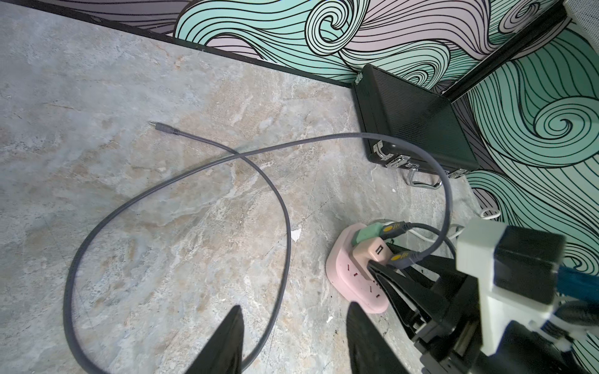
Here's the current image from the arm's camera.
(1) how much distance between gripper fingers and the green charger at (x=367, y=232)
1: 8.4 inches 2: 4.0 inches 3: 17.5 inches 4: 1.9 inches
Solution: 1
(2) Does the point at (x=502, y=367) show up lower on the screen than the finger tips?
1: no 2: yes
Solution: 2
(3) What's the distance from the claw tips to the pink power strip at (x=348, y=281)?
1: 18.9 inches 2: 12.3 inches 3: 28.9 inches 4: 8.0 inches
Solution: 4
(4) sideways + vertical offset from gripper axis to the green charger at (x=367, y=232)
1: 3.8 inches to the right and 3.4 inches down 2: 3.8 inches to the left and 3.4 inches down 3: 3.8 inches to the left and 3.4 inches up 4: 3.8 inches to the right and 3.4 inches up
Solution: 1
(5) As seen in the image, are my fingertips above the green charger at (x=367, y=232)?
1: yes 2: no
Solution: 2
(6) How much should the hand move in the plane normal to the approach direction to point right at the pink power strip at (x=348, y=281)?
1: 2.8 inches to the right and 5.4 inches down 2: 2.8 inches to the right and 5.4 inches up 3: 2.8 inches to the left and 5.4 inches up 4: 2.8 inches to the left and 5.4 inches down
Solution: 1
